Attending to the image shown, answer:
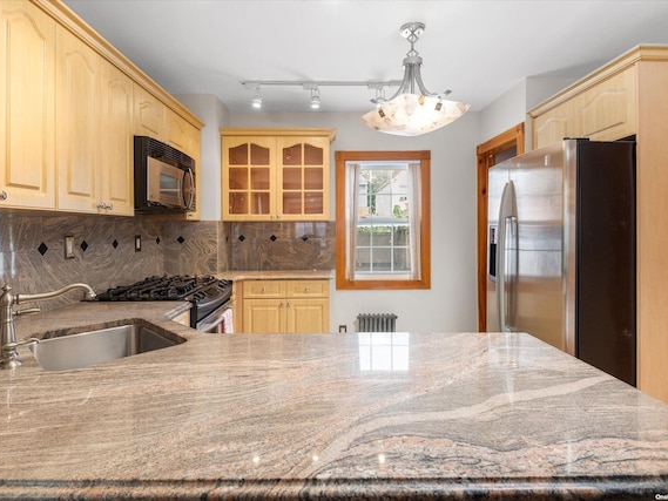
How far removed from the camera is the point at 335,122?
4.02m

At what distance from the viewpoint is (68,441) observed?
2.12 ft

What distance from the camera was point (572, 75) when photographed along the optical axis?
10.5 feet

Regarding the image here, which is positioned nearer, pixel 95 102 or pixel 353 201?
pixel 95 102

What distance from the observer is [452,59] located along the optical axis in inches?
113

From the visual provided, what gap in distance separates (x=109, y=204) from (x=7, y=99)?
741 millimetres

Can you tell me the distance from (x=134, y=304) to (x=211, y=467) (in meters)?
1.76

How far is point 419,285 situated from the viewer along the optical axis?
4105 mm

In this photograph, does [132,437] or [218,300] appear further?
[218,300]

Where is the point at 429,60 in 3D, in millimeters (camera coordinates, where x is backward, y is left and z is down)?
(-2876, -690, -1387)

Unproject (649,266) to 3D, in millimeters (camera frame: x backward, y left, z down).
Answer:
(-2090, -1640, 85)

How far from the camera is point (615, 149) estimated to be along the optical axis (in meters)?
2.08

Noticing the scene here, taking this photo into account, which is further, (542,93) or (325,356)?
(542,93)

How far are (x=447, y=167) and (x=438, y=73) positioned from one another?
1166 millimetres

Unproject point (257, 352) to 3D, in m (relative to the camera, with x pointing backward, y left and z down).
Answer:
(-1.17, 0.23, 0.31)

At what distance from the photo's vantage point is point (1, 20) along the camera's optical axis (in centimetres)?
131

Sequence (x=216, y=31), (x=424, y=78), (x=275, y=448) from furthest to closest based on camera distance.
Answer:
(x=424, y=78), (x=216, y=31), (x=275, y=448)

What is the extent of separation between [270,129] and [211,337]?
2752mm

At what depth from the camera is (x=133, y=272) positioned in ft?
9.53

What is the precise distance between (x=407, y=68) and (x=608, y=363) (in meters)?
1.94

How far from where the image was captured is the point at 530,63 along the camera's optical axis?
9.75ft

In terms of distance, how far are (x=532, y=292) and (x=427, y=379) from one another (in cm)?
162

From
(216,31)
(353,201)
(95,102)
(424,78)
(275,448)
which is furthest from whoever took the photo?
(353,201)
